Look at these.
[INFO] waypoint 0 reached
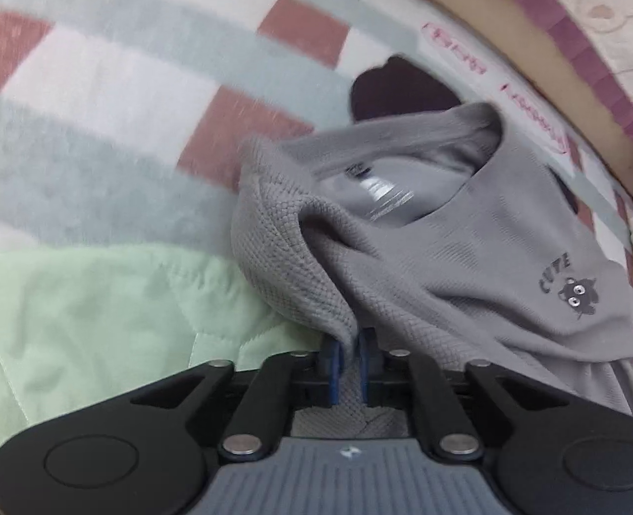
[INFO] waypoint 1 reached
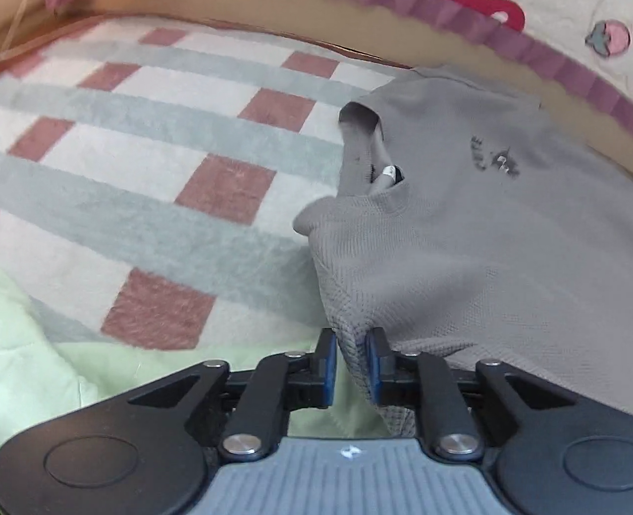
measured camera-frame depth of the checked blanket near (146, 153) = 32.4 centimeters
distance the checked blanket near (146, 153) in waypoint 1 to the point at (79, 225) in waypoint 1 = 10.0 centimeters
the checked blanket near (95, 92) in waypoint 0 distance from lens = 16.5 centimeters
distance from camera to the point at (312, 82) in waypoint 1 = 43.5 centimeters
